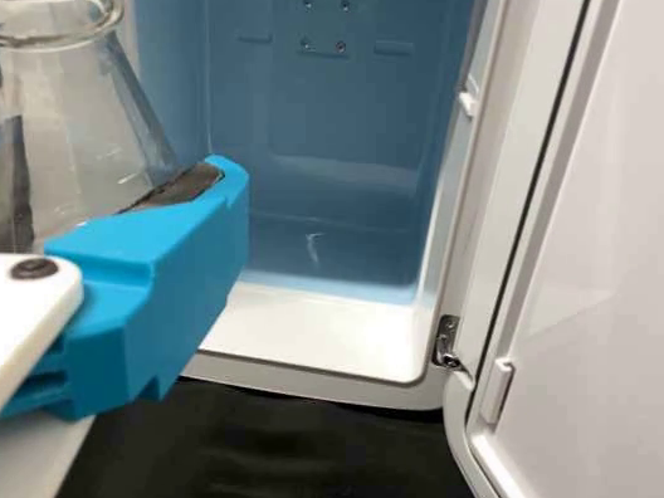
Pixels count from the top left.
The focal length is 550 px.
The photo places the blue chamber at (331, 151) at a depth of 48.3 centimeters.
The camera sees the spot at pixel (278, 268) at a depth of 43.5 centimeters.
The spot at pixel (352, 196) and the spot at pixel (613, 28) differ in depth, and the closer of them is the spot at pixel (613, 28).
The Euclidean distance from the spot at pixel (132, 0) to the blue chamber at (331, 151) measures 20.3 centimeters.
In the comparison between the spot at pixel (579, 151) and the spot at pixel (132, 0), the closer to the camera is the spot at pixel (579, 151).
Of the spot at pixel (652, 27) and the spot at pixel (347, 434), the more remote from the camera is the spot at pixel (347, 434).
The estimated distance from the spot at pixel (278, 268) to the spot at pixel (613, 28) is 28.9 centimeters.
